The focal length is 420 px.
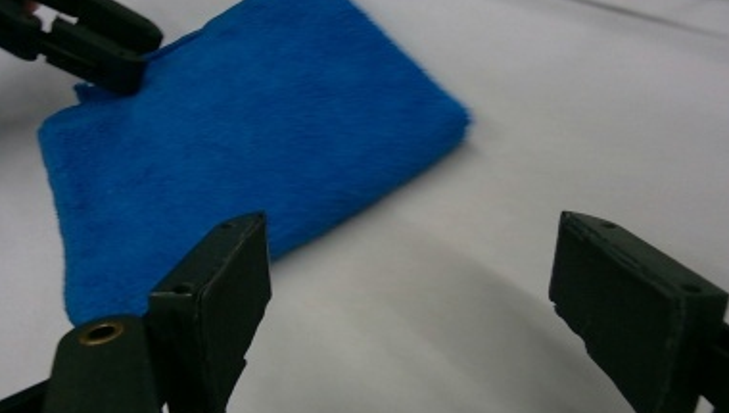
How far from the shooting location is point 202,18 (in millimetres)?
271

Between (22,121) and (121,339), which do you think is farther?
(22,121)

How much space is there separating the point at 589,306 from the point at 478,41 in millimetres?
147

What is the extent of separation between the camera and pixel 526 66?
0.582 feet

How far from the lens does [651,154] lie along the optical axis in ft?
0.464

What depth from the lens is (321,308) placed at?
0.144 metres

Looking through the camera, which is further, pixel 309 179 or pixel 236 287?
pixel 309 179

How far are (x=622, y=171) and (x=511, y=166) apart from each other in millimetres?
37

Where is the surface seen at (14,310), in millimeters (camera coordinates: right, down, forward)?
(-151, 45, 182)

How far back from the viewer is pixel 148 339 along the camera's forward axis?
0.213 feet

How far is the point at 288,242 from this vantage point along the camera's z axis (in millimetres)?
159

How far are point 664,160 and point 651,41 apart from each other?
6.0cm

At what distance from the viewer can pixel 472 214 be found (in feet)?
0.484

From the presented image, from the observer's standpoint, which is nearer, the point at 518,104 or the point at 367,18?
the point at 518,104

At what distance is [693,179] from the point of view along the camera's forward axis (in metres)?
0.133

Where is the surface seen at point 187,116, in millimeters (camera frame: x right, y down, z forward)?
(-90, -46, 214)

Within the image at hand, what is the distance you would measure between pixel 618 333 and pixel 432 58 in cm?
15.2

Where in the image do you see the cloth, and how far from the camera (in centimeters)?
(256, 143), 19.2 centimeters
